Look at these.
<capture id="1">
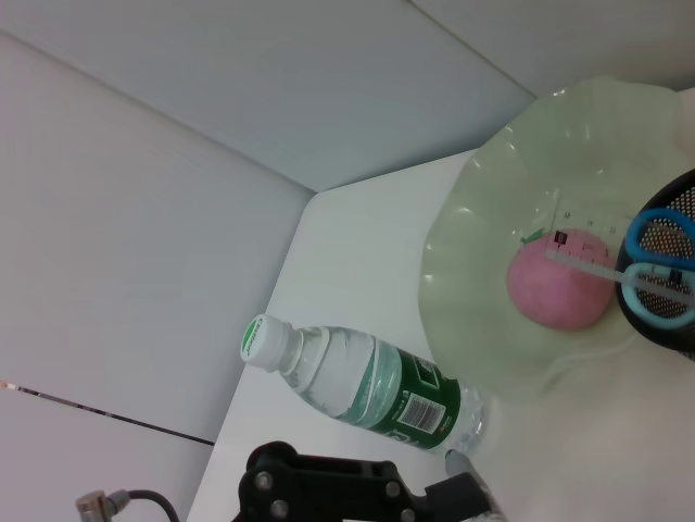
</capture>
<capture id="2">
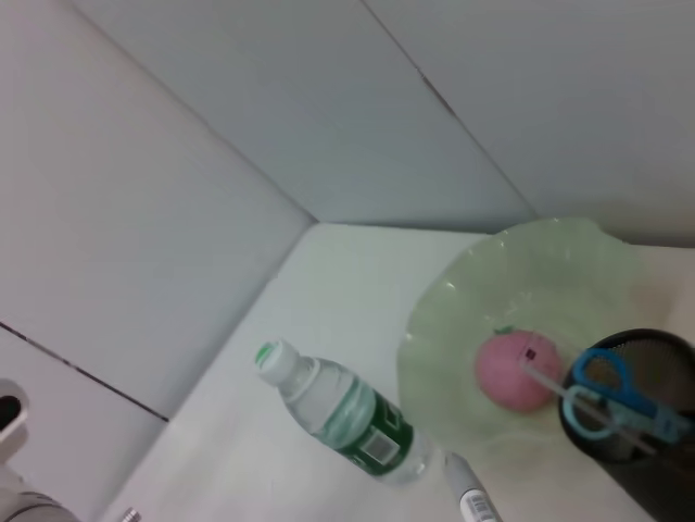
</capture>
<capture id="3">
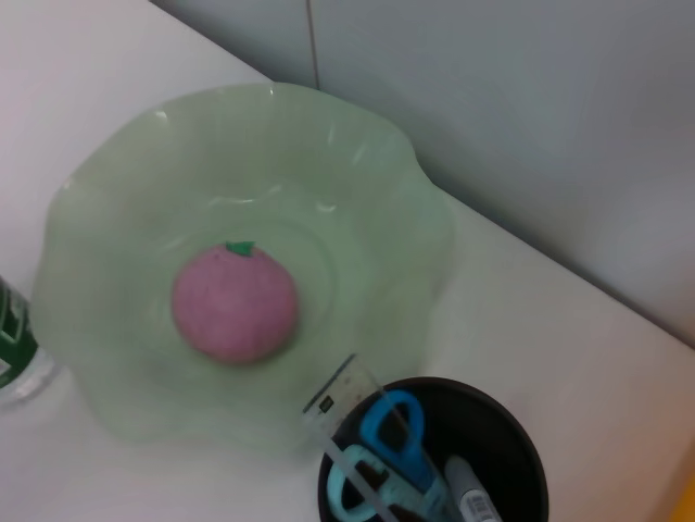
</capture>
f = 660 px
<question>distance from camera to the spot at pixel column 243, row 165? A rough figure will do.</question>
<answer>16 inches</answer>
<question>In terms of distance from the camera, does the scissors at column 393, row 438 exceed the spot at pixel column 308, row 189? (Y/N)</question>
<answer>N</answer>
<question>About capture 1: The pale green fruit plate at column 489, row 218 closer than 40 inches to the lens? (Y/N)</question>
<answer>Y</answer>
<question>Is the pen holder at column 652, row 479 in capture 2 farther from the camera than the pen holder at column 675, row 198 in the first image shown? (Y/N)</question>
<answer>Y</answer>
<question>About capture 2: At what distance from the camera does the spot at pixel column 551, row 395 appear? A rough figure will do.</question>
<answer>20 inches</answer>
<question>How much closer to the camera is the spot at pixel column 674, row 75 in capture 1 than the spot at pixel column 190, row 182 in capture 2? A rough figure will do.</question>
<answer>17 inches</answer>
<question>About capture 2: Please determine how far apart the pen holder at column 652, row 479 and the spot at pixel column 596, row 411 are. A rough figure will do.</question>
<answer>2 inches</answer>
